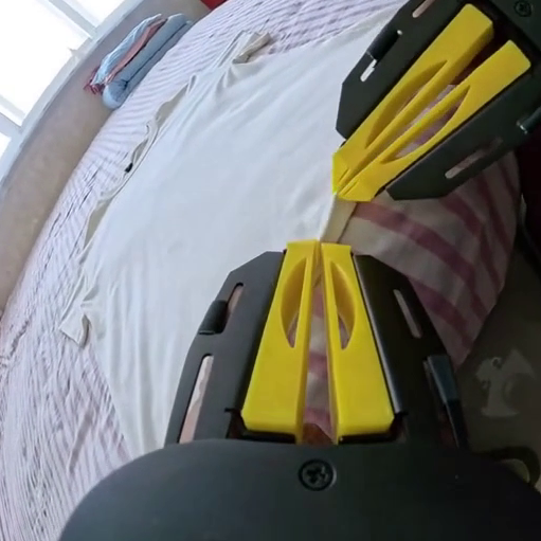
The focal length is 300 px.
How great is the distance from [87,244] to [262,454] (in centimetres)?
80.6

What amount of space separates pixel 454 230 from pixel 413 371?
0.193 metres

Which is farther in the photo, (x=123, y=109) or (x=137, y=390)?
(x=123, y=109)

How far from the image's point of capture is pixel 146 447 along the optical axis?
0.276 m

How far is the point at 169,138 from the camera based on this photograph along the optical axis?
586mm

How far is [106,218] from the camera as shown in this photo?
662 mm

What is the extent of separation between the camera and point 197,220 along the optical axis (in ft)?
1.189

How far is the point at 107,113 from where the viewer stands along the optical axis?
185.9 cm

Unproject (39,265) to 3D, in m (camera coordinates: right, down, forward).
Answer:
(-1.145, -0.003, 1.249)

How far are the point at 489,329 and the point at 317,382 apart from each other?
698 mm

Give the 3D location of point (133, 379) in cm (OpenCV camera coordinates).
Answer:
(-16.7, 13.3, 33.6)

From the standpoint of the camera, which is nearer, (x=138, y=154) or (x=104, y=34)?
(x=138, y=154)

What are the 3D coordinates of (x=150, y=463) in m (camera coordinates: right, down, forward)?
(-0.026, 0.040, 0.054)

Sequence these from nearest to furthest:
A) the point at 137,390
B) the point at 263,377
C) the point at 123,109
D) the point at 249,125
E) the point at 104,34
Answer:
the point at 263,377
the point at 137,390
the point at 249,125
the point at 123,109
the point at 104,34

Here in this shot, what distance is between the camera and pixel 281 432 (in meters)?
0.064

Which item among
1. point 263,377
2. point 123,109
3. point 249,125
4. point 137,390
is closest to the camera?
point 263,377

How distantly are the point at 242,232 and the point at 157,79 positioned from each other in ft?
4.110

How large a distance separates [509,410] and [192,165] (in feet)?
2.854

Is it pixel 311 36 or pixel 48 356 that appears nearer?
pixel 311 36

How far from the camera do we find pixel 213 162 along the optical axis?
402mm

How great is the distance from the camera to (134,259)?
45.1 centimetres

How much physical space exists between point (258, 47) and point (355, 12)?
0.777ft

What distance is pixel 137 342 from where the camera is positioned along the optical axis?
35.9 centimetres
